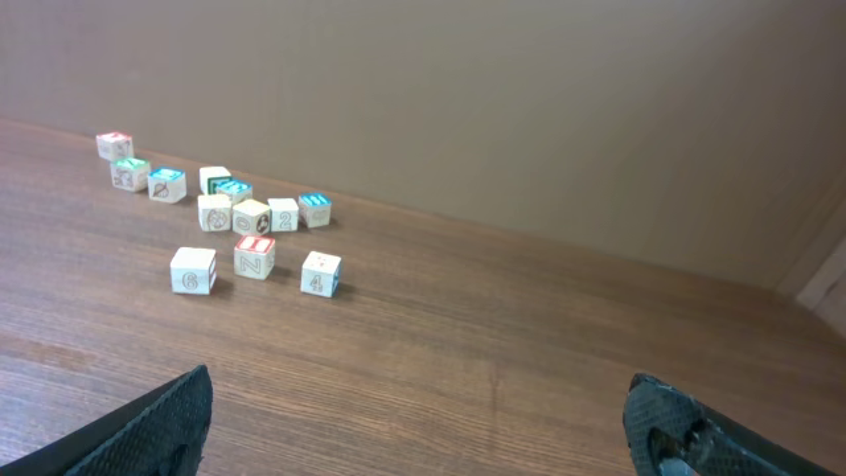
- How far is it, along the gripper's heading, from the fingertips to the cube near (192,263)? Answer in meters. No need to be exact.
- 0.25 m
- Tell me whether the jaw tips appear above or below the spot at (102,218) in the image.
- Below
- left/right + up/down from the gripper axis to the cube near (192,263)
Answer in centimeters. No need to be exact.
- Left by 19 cm / down by 10 cm
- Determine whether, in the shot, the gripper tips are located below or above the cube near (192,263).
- Below
